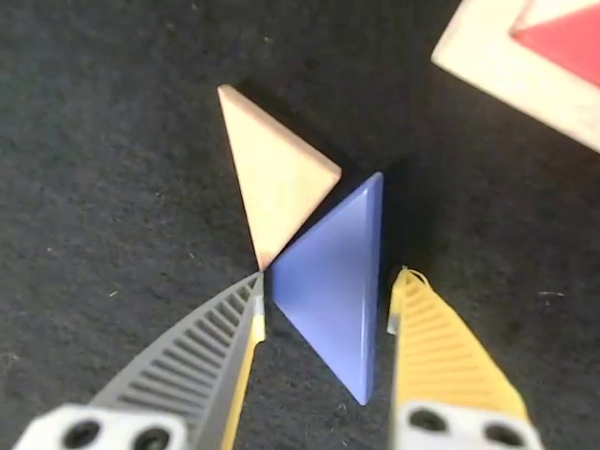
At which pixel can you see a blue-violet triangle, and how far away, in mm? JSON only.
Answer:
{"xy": [333, 292], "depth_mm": 113}

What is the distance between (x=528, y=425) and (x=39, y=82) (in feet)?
0.422

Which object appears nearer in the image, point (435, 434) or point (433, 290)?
point (435, 434)

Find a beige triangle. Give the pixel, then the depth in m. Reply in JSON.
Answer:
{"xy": [272, 179], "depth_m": 0.109}

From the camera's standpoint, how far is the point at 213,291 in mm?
129

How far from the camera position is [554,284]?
113 millimetres

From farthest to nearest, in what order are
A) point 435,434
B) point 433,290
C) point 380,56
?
point 433,290
point 380,56
point 435,434

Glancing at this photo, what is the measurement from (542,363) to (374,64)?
0.097 meters

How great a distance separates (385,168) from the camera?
0.108m

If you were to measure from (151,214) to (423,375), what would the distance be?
0.267ft

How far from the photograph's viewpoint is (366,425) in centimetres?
14.4

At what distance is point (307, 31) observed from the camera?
95 millimetres

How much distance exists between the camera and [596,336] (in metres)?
0.117

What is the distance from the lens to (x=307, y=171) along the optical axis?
105mm

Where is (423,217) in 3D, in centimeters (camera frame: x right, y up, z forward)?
(3.5, 0.1, 11.2)

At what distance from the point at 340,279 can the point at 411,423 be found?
42 mm

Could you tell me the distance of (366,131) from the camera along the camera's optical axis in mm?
104

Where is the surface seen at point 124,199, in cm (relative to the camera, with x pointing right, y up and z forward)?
(-4.6, 0.6, 11.9)

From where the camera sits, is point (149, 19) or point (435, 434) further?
point (149, 19)
